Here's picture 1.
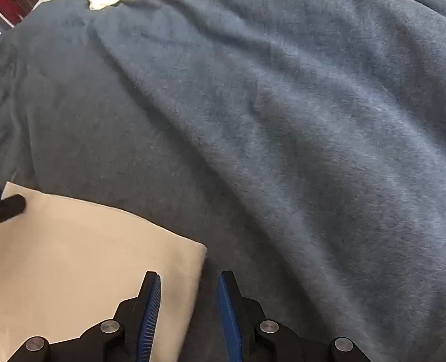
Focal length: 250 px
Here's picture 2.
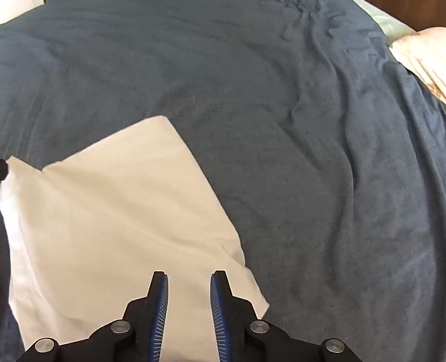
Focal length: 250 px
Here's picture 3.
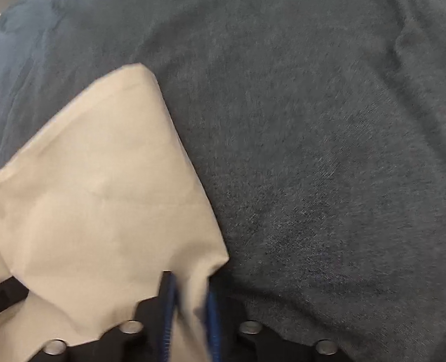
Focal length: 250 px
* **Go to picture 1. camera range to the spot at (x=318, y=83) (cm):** 14.1
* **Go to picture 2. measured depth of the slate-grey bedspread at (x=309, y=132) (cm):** 29.8
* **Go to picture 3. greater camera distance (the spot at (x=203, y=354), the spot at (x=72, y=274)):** spot at (x=72, y=274)
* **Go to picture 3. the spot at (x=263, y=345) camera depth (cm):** 6.2
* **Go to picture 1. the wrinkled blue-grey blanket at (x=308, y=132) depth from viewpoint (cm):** 12.9
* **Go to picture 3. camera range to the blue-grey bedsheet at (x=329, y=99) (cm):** 11.3
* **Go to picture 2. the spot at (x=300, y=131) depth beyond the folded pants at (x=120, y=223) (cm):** 10.5
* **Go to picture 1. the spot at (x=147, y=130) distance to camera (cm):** 15.6
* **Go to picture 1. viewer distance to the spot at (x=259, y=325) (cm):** 7.3
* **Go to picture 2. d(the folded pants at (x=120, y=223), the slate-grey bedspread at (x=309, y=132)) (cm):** 23.8
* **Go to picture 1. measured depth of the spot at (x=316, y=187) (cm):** 11.9
